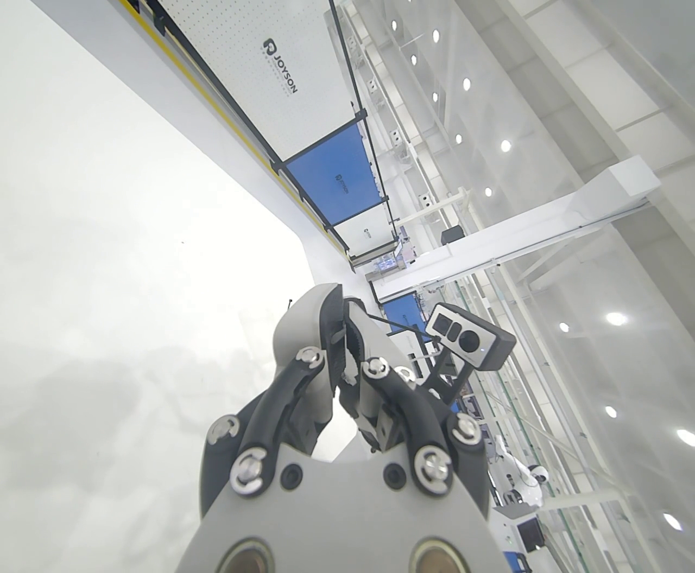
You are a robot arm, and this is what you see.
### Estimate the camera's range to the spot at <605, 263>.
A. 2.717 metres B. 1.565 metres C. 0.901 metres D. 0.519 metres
A

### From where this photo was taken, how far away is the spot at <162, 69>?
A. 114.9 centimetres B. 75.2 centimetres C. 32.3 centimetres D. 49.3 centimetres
A

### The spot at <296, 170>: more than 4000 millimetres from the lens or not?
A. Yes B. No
B

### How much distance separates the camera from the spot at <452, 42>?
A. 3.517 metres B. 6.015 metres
A

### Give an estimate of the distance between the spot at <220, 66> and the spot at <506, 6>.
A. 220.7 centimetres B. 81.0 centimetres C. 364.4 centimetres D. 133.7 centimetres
C

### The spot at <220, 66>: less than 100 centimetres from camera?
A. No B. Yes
A

